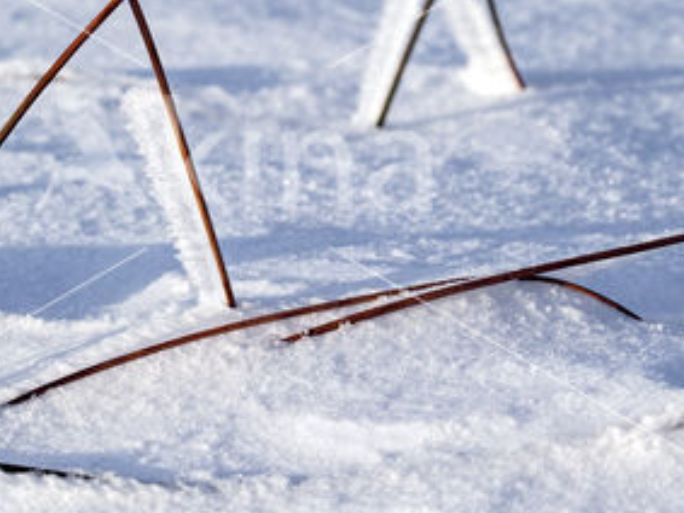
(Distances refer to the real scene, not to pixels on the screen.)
The Euclidean distance from pixel [143, 233] to pixel [648, 279] measures 1 ft.
Judging by eye, the white snow crust at [172, 189] is 4 ft from the camera.
For pixel [201, 494] versus pixel [648, 279], the deeper object is pixel [648, 279].
